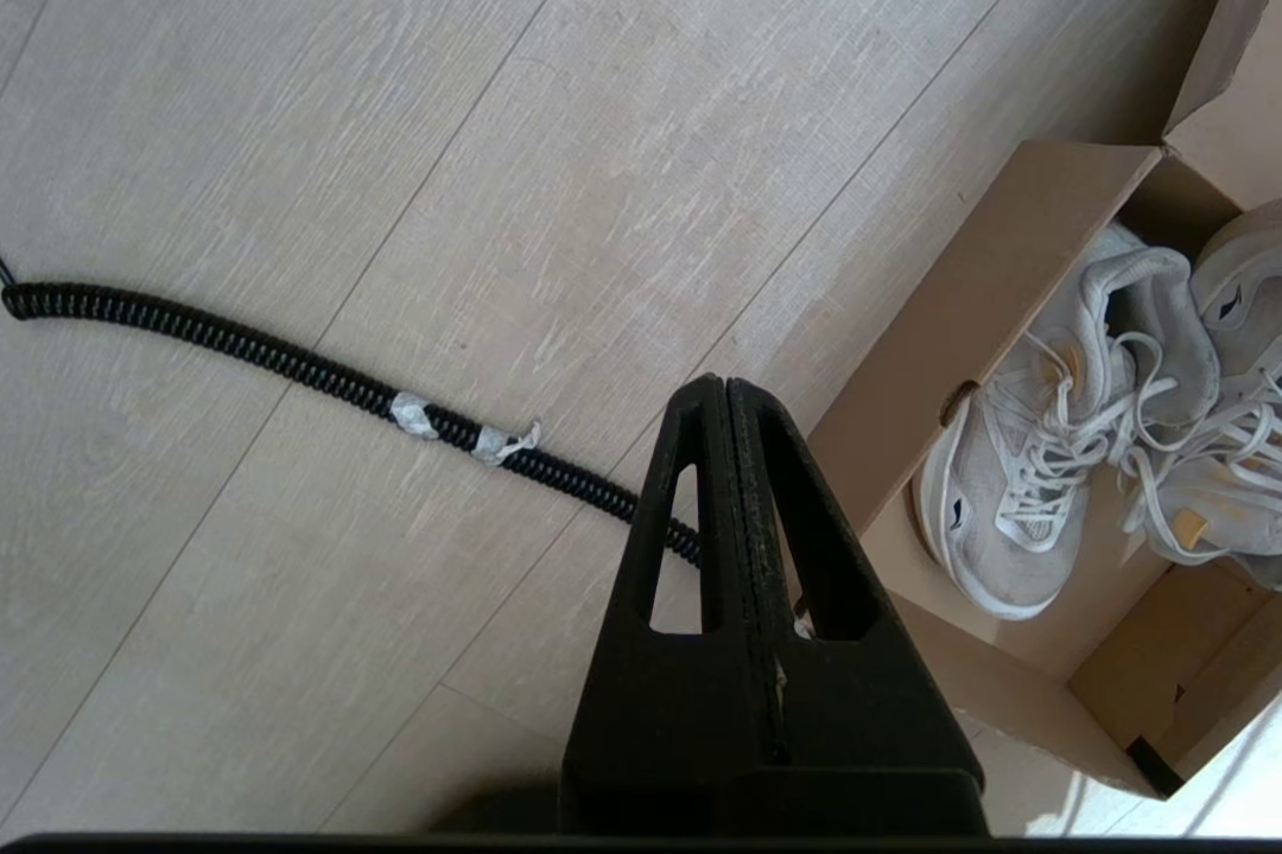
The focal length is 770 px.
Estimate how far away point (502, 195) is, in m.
0.462
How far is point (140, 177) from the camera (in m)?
0.440
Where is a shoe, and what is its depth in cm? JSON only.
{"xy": [1054, 413], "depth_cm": 43.9}
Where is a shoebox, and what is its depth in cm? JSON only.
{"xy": [1128, 680], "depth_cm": 59.6}
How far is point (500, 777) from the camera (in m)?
0.630
